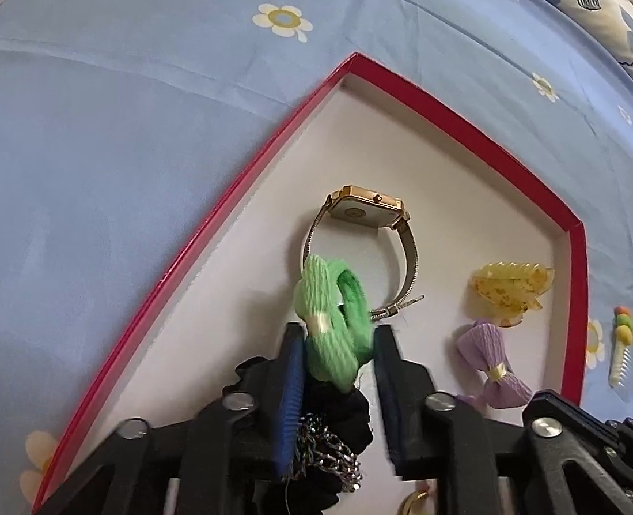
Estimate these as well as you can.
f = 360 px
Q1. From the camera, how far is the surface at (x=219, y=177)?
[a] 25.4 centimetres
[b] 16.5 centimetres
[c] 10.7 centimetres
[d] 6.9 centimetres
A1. b

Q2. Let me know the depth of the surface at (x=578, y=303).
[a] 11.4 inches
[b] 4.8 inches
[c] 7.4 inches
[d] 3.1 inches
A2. c

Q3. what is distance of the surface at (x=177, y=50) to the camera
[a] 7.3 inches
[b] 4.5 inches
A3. a

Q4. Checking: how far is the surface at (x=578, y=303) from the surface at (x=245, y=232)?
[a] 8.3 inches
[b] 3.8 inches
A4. a

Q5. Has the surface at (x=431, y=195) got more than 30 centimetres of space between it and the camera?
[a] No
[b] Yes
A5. a

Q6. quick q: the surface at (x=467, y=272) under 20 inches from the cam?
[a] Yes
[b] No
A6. a

